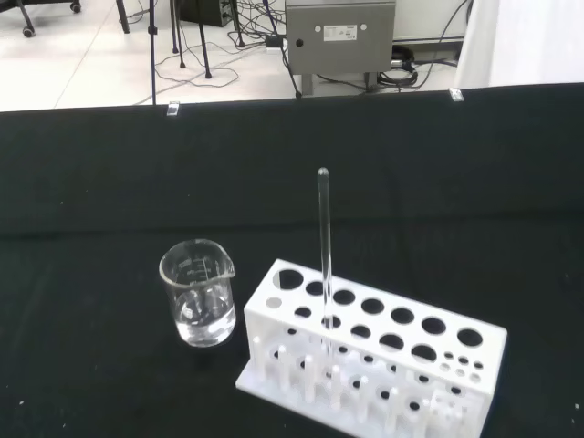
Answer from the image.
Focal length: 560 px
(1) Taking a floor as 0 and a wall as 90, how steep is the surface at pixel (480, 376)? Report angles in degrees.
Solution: 3
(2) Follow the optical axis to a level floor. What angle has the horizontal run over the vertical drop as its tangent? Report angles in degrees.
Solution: 49
